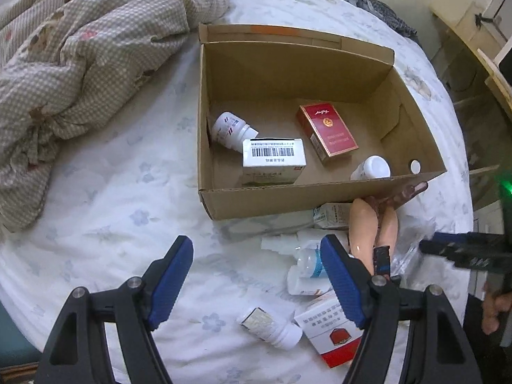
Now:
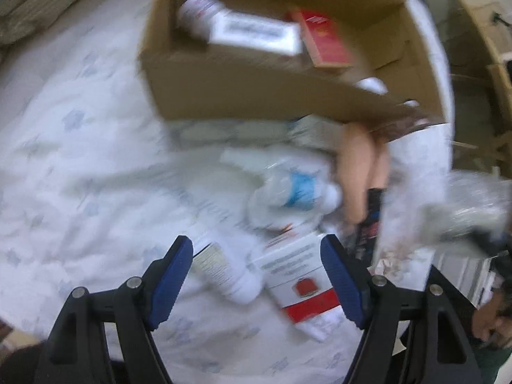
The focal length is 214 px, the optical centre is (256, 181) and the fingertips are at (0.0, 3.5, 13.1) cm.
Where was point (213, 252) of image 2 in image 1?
[260, 313]
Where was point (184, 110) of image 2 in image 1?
[230, 214]
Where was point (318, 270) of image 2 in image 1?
[347, 321]
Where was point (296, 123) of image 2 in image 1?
[318, 210]
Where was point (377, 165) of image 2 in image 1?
[384, 234]
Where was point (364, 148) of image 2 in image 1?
[371, 222]
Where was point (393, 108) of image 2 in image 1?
[390, 182]
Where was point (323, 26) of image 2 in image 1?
[327, 116]
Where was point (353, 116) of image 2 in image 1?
[360, 196]
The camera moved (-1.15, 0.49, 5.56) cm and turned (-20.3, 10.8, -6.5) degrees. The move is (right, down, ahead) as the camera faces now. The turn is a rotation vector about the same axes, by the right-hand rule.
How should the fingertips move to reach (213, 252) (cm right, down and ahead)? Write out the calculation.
Match in image 1: (260, 313)
Lens distortion: too large to triangulate
Depth by eye ≈ 13.6 cm
Right of the camera ≈ -2.9 cm
Down from the camera ≈ 4.8 cm
Offset = (right, down, depth) - fingertips = (-2.9, 4.8, 13.6) - (0.0, 3.5, 13.1) = (-2.9, 1.3, 0.5) cm
If I closed now, would that point be between the fingertips? maybe
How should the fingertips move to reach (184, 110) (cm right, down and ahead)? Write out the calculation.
Match in image 1: (230, 214)
Lens distortion: too large to triangulate
Depth by eye ≈ 14.1 cm
Right of the camera ≈ -5.2 cm
Down from the camera ≈ -5.1 cm
Offset = (right, down, depth) - fingertips = (-5.2, -5.1, 14.1) - (0.0, 3.5, 13.1) = (-5.2, -8.6, 1.0) cm
If I closed now, would that point be between the fingertips? no
